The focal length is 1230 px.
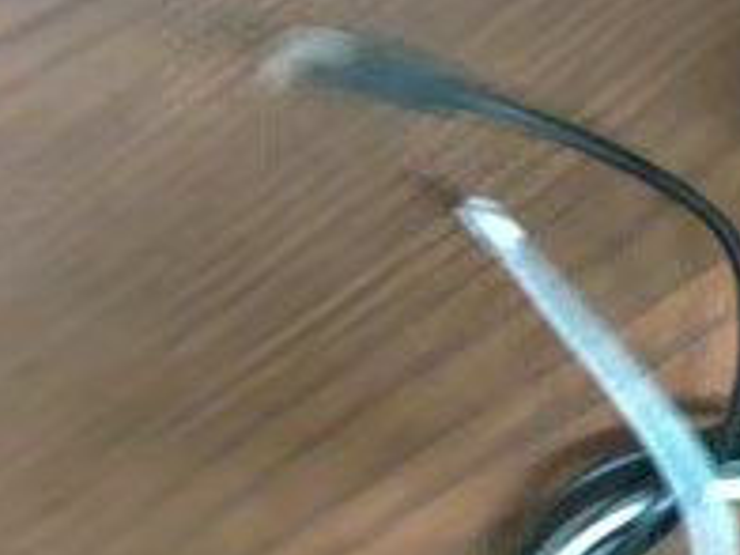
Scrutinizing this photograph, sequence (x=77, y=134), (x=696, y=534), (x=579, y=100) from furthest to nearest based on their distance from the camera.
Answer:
1. (x=77, y=134)
2. (x=579, y=100)
3. (x=696, y=534)

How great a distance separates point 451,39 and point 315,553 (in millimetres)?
148

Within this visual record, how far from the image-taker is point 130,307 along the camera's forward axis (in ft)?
1.140

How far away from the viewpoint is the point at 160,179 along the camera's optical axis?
1.180ft

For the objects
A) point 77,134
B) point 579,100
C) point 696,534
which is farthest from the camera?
point 77,134

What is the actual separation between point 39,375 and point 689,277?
17.2cm

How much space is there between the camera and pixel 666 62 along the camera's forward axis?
341mm

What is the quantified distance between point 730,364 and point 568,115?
8.5 cm

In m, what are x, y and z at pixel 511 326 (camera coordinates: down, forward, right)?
(0.013, 0.323, 0.038)

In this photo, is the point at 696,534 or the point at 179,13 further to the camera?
the point at 179,13

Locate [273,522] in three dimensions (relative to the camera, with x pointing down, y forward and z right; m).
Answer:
(0.061, 0.319, -0.022)

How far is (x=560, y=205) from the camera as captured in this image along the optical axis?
1.090 feet

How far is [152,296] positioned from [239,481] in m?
0.057

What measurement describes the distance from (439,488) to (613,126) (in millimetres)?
110

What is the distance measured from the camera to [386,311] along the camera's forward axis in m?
0.332

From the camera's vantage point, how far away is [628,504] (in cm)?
30.0

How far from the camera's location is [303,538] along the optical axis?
0.316 meters

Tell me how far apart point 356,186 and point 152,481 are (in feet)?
0.306

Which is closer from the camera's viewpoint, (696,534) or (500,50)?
(696,534)

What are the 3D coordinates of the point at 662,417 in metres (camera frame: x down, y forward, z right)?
(0.036, 0.306, 0.075)

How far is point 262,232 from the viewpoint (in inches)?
13.69

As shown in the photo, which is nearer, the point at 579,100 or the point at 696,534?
the point at 696,534

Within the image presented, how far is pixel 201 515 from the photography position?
0.324 m
